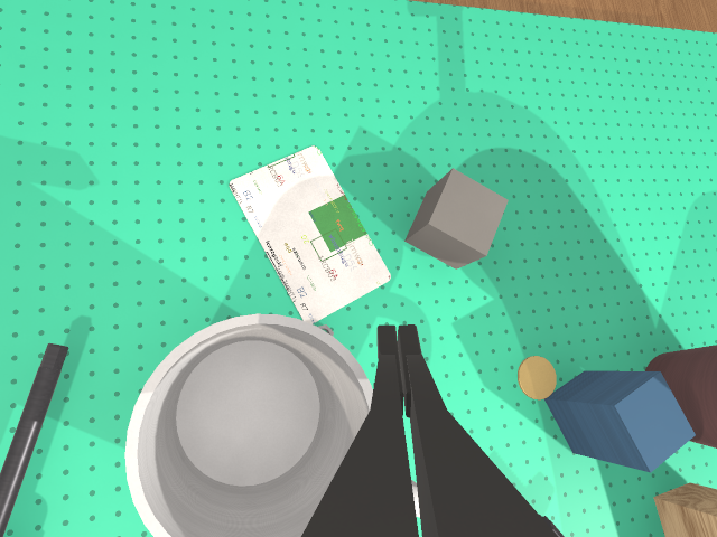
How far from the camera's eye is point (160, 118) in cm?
24.3

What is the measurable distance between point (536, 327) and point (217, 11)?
0.837ft

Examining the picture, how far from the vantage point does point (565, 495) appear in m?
0.258

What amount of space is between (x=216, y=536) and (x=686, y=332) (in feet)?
0.986

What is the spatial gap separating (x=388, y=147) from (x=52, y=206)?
0.573 ft

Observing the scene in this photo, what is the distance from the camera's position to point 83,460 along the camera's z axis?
205 millimetres

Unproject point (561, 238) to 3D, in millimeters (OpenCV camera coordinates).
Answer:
(126, -18, 292)

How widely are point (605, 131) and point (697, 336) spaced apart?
14.7 cm

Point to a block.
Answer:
(457, 220)

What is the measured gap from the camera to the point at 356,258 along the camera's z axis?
25.4 centimetres

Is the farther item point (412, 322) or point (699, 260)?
point (699, 260)

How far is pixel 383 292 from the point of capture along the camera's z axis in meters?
0.255

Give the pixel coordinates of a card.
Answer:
[310,233]

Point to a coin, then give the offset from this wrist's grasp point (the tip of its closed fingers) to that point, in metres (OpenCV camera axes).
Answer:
[537, 377], offset (0.088, 0.039, 0.104)

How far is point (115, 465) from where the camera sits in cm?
20.7

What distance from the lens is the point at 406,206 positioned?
26.9 cm

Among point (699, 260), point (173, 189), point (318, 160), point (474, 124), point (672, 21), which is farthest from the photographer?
point (672, 21)

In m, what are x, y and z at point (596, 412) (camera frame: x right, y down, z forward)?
(0.117, 0.071, 0.230)

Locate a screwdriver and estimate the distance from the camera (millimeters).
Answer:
(29, 430), 188 millimeters

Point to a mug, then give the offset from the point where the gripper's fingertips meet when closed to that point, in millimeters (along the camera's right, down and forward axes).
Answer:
[244,429], offset (-66, 52, 58)

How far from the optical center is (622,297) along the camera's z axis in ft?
0.965

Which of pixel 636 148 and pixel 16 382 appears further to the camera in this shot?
pixel 636 148
